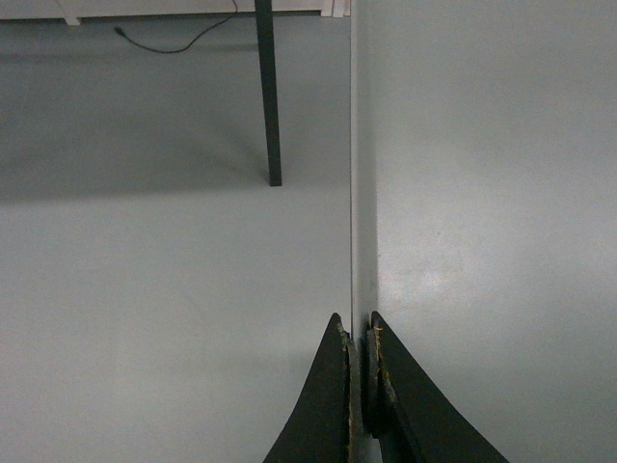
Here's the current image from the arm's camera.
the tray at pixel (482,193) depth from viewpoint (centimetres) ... 11.9
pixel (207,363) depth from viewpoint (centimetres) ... 90.8
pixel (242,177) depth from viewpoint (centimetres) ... 111.3
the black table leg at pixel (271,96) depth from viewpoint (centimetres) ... 89.7
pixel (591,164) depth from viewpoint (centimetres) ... 13.0
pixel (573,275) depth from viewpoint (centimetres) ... 11.5
